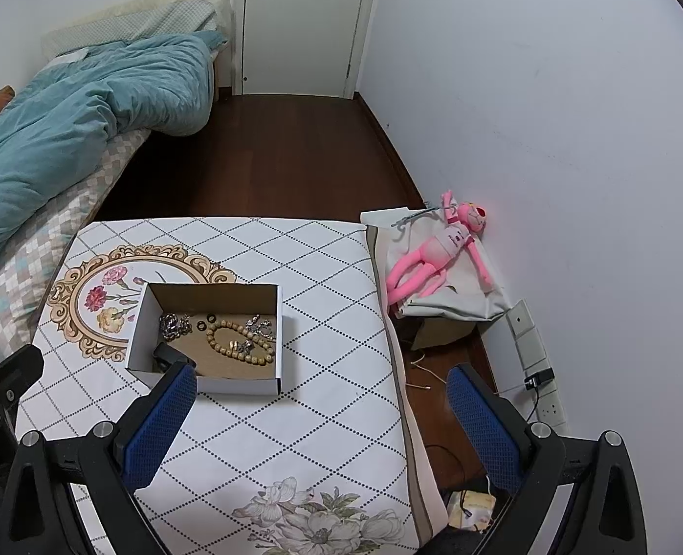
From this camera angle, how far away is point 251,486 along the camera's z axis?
10.58 inches

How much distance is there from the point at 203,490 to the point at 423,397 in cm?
68.7

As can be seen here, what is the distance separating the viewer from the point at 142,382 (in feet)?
0.999

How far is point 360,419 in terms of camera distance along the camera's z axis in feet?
1.124

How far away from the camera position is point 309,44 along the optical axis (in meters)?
1.642

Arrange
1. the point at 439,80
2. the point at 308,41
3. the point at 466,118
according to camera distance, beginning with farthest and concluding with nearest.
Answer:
1. the point at 308,41
2. the point at 439,80
3. the point at 466,118

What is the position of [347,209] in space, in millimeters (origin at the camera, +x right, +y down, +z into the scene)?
(26, -286, 1251)

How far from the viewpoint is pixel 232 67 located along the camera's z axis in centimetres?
167.3

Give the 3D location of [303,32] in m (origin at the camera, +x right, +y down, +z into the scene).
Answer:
(-0.223, -1.689, 1.559)

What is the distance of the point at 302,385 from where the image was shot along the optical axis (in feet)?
1.170

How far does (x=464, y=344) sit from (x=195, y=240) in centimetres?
85.8

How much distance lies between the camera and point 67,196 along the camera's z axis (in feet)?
1.447

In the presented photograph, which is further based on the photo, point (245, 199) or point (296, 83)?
point (296, 83)

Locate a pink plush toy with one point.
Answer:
(440,254)

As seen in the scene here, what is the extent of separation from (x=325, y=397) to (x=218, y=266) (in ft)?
0.832

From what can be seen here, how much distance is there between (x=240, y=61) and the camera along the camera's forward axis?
1651 mm

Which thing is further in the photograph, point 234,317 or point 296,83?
point 296,83

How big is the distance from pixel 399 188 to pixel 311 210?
48.3cm
